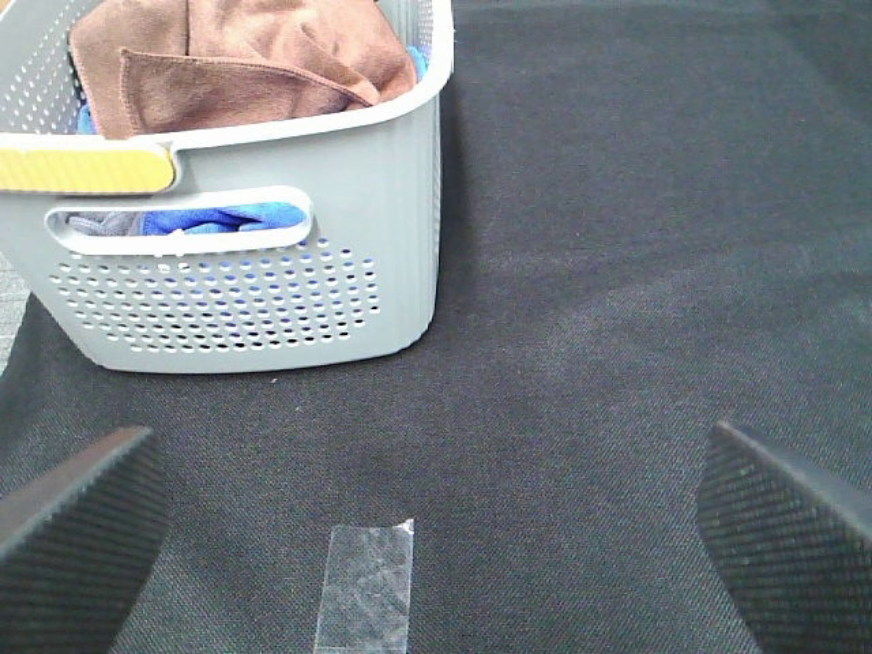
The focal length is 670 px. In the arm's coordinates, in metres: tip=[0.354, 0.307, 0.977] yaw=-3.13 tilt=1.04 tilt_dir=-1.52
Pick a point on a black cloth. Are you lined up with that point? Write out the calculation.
Black cloth: pixel (613, 273)
Where the gripper would land if it went straight down: below the image
Gap right in the image ≈ 0.116 m
Gap up in the image ≈ 0.259 m
Image right, in the arm's axes = (cos(yaw), sin(yaw)) = (cos(-3.13), sin(-3.13)) = (-1.000, -0.012)
Image up, in the arm's axes = (-sin(yaw), cos(yaw)) = (0.012, -1.000)
Move = gap right × image right + gap up × image up = 0.116 × (-1.000, -0.012) + 0.259 × (0.012, -1.000) = (-0.113, -0.260) m
Target = tip + move = (0.354, 0.307) + (-0.113, -0.260) = (0.241, 0.047) m
Length of the move = √((-0.113)² + (-0.260)²) = 0.283 m
Lined up (within 0.02 m)? 0.283 ≥ 0.02, so no
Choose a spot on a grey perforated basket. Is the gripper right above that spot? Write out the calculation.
Grey perforated basket: pixel (273, 286)
Where the gripper would land if it went straight down: below the image
Gap right in the image ≈ -0.093 m
Gap up in the image ≈ 0.179 m
Image right, in the arm's axes = (cos(yaw), sin(yaw)) = (cos(-3.13), sin(-3.13)) = (-1.000, -0.012)
Image up, in the arm's axes = (-sin(yaw), cos(yaw)) = (0.012, -1.000)
Move = gap right × image right + gap up × image up = -0.093 × (-1.000, -0.012) + 0.179 × (0.012, -1.000) = (0.095, -0.178) m
Target = tip + move = (0.354, 0.307) + (0.095, -0.178) = (0.449, 0.129) m
Length of the move = √(0.095² + (-0.178)²) = 0.202 m
Lined up (within 0.02 m)? 0.202 ≥ 0.02, so no
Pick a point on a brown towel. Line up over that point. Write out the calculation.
Brown towel: pixel (245, 55)
Where the gripper would land if it went straight down: below the image
Gap right in the image ≈ -0.140 m
Gap up in the image ≈ 0.380 m
Image right, in the arm's axes = (cos(yaw), sin(yaw)) = (cos(-3.13), sin(-3.13)) = (-1.000, -0.012)
Image up, in the arm's axes = (-sin(yaw), cos(yaw)) = (0.012, -1.000)
Move = gap right × image right + gap up × image up = -0.140 × (-1.000, -0.012) + 0.380 × (0.012, -1.000) = (0.145, -0.378) m
Target = tip + move = (0.354, 0.307) + (0.145, -0.378) = (0.499, -0.071) m
Length of the move = √(0.145² + (-0.378)²) = 0.405 m
Lined up already (within 0.02 m)? 0.405 ≥ 0.02, so no
